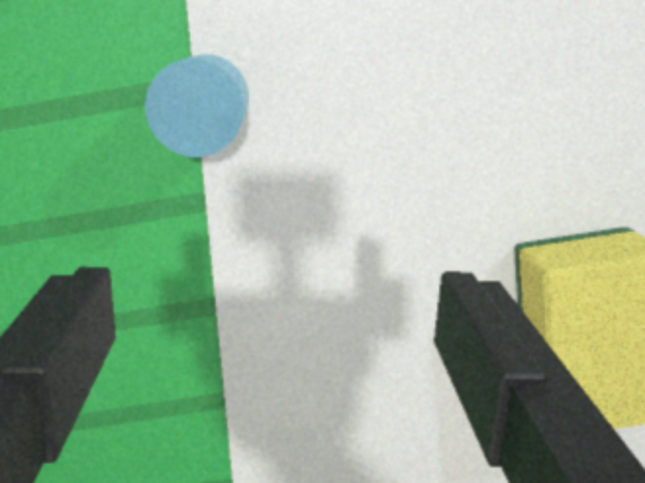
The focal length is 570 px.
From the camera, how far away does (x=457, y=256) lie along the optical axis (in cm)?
29.2

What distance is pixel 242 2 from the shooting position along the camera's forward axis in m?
0.239

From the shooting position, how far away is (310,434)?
0.327m

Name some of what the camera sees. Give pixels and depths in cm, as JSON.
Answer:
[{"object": "sponge", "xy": [606, 317], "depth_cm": 26.9}, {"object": "cylinder", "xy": [197, 105], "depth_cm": 21.7}]

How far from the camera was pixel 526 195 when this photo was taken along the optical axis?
0.283 metres

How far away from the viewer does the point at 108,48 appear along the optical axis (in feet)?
0.799
